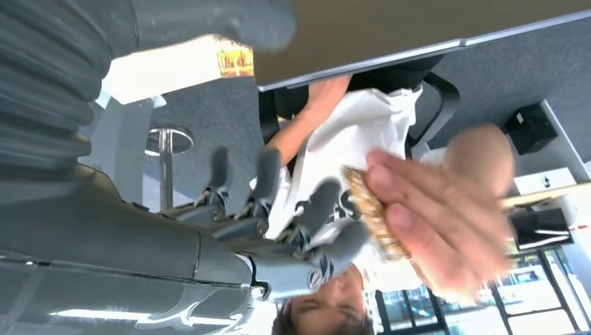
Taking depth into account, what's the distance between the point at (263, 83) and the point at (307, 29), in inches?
approximately 2.4 inches
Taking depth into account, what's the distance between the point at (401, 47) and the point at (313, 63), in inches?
approximately 2.4 inches
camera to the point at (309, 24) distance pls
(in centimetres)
approximately 22.6 centimetres
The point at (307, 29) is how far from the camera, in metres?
approximately 0.224 metres
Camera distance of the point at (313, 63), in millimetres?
approximately 206 millimetres
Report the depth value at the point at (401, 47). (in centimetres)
approximately 20.1 centimetres
